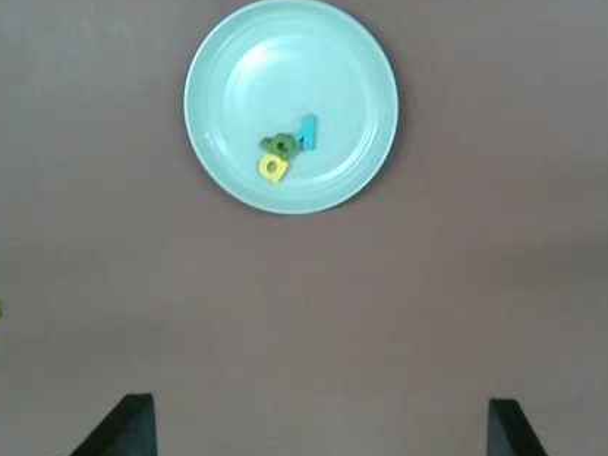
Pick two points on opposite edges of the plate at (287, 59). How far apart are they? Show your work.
Real size ≈ 19.8 cm
Edge pixels: (185, 105), (397, 105)
Size in the image = 397 - 185 = 212 px
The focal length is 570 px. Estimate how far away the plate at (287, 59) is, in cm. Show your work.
Distance from the camera = focal length * real size / size in the image = 570 * 19.8 / 212 = 53.2 cm
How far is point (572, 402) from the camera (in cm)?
61.3
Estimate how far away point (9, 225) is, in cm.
58.3
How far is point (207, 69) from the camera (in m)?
0.524
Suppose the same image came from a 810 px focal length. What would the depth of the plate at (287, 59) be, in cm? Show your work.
Distance from the camera = focal length * real size / size in the image = 810 * 19.8 / 212 = 75.7 cm
